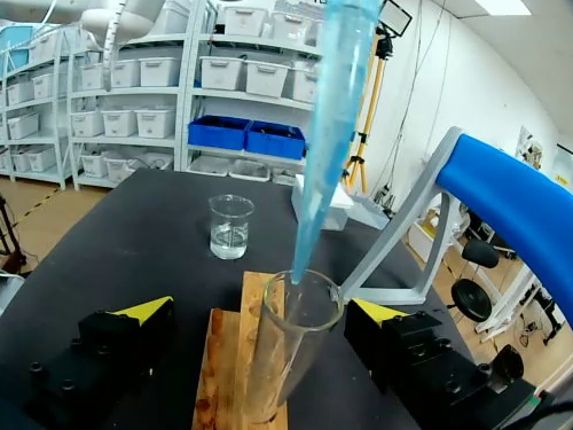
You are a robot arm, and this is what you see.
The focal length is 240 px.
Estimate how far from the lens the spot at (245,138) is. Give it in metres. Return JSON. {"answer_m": 1.68}
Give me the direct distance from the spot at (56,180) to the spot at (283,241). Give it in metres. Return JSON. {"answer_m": 2.62}
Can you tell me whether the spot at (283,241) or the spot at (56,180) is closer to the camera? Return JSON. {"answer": "spot at (283,241)"}
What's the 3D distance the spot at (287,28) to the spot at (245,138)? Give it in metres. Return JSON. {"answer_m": 0.88}
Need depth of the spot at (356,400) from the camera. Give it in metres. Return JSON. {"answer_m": 0.20}
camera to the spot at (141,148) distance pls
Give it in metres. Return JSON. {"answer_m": 1.89}
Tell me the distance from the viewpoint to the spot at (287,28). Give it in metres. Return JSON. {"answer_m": 1.31}
